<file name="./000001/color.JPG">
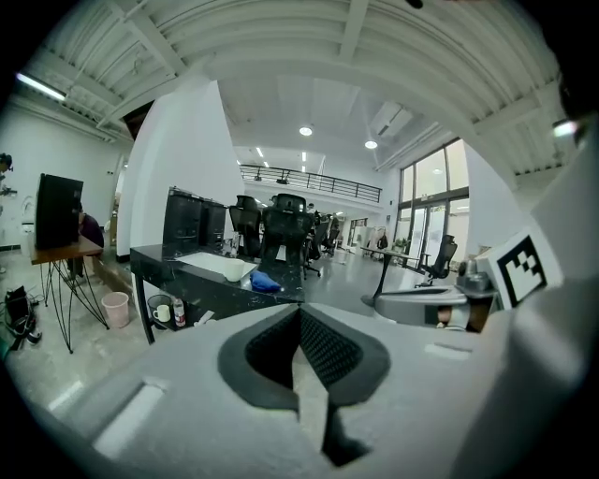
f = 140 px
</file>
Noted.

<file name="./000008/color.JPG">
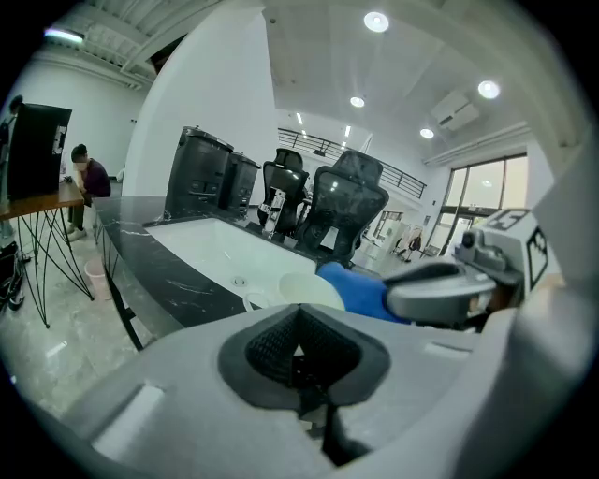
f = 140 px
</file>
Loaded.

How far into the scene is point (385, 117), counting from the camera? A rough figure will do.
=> Approximately 3.9 m.
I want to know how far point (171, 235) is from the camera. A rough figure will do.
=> Approximately 0.3 m.
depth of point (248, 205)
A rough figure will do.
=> Approximately 2.2 m.
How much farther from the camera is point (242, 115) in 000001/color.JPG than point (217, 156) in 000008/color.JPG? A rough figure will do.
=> 3.5 m.
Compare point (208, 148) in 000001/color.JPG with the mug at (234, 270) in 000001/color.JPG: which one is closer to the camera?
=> The mug at (234, 270) in 000001/color.JPG.
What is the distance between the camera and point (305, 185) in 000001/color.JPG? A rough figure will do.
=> Approximately 6.5 m.
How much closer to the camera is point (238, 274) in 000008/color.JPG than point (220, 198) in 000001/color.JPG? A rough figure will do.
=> 2.4 m.
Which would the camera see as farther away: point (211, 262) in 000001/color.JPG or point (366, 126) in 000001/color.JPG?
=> Point (366, 126) in 000001/color.JPG.
